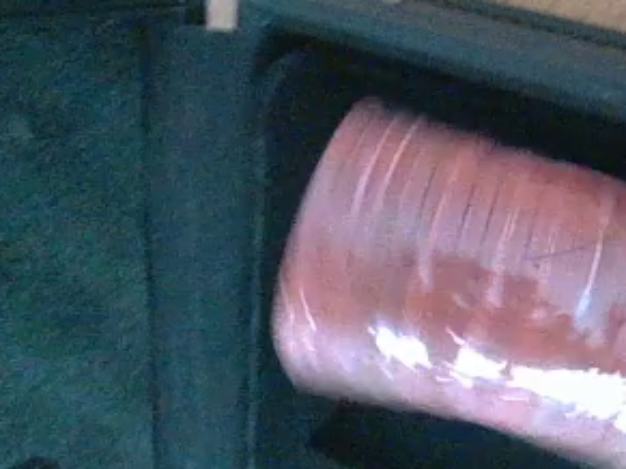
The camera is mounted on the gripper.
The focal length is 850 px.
Q: When you look at this picture and think about how far things are from the camera, which would you say is nearer, the spot at pixel 229,278 or the spot at pixel 491,321?
A: the spot at pixel 491,321
Q: Is the spot at pixel 498,117 in excess of 6 centimetres from the lens? Return a boolean.
A: true
Q: Of the spot at pixel 308,95 and the spot at pixel 506,467, which has the smaller depth?
A: the spot at pixel 308,95
Q: distance camera the spot at pixel 26,433
[centimeters]
A: 16.4 centimetres
Q: Depth estimate for the spot at pixel 190,218, please. [centimeters]
A: 15.1 centimetres
Q: how far is the spot at pixel 229,278 from the spot at pixel 26,433 in real life
[centimeters]
A: 4.8 centimetres
